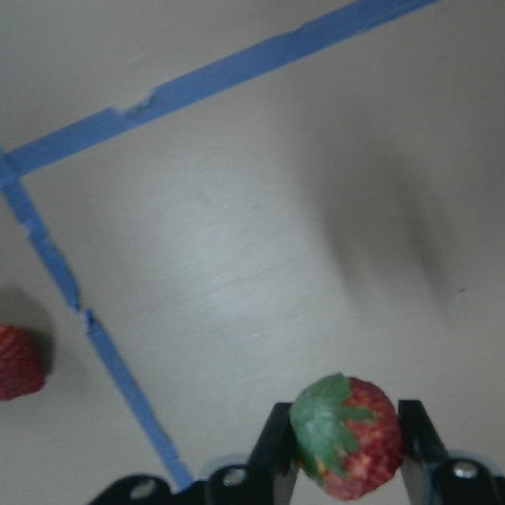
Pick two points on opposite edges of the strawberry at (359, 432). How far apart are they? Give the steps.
Physical size ≈ 2.8 cm
Edge pixels: (296, 448), (398, 423)
Apparent size = √((398 - 296)² + (448 - 423)²) = 105 px
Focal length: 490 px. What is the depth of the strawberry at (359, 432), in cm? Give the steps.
Depth = focal length × physical size / apparent size = 490 × 2.8 / 105 = 13.1 cm
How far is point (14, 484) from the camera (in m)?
0.24
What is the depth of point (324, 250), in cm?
19.1
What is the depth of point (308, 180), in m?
0.18
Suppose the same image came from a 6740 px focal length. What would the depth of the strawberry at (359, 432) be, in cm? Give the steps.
Depth = focal length × physical size / apparent size = 6740 × 2.8 / 105 = 179.7 cm
